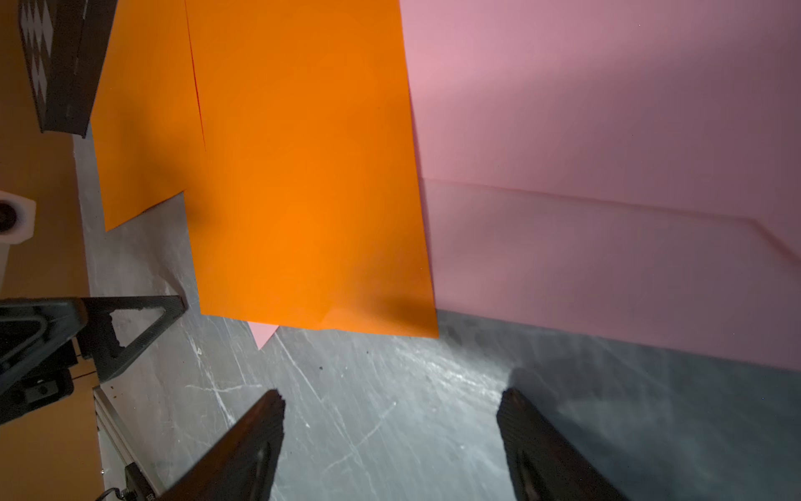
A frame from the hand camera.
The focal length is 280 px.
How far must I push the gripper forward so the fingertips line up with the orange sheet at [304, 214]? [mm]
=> 77 mm
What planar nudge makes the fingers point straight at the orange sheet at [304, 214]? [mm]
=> left: 47 mm, up: 35 mm
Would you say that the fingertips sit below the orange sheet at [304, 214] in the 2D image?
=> yes
